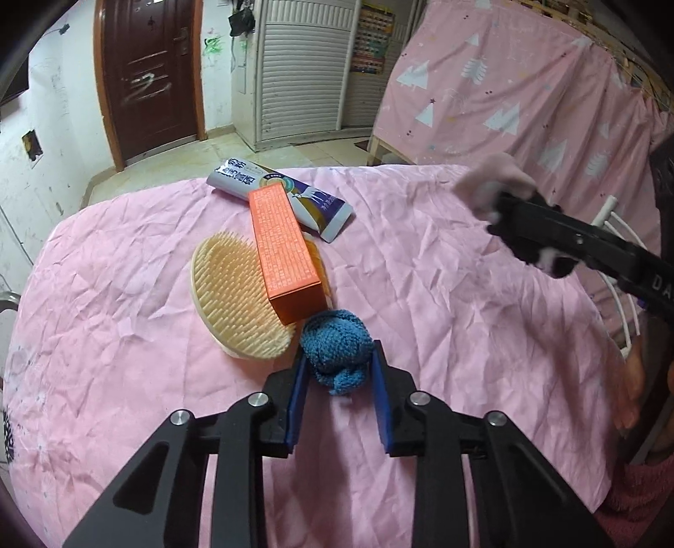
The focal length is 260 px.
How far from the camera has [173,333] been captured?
0.397ft

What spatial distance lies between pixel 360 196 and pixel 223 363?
169mm

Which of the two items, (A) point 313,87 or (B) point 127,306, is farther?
(A) point 313,87

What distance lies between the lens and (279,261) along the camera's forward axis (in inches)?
4.48

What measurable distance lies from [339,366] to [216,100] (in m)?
2.490

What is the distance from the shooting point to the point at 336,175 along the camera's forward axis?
227 mm

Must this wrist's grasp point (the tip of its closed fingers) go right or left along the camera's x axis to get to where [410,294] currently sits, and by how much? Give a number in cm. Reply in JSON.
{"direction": "right", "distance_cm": 4.6}

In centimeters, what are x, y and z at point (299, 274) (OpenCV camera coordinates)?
(-1.7, -0.6, 10.9)

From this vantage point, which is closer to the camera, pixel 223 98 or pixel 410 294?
pixel 410 294

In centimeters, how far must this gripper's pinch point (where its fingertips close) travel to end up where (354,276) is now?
5.5

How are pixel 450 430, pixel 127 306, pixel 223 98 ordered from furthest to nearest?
pixel 223 98
pixel 127 306
pixel 450 430

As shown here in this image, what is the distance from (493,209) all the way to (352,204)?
11.9cm

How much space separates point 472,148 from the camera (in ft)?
3.578

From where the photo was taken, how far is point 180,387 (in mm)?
105

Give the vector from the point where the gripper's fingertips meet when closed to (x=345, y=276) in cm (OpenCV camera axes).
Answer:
(0.5, -4.1, 3.2)

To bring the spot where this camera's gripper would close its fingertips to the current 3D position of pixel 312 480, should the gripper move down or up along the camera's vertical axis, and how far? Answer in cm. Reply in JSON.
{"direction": "down", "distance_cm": 5.1}

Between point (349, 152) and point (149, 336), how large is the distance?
2.083 meters

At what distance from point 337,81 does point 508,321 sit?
7.035ft

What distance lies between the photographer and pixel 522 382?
0.419 feet

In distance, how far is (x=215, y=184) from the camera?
182mm

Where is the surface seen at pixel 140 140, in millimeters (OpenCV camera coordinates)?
(-1715, -1276, 1473)

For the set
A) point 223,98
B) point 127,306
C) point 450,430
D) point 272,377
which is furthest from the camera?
point 223,98

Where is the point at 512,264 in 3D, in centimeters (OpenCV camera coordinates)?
(15.7, -2.1, 19.7)

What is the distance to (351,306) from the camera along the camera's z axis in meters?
0.150

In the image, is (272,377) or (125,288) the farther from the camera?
(125,288)

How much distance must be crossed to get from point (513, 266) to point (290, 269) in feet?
0.650

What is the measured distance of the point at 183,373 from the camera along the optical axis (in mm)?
109
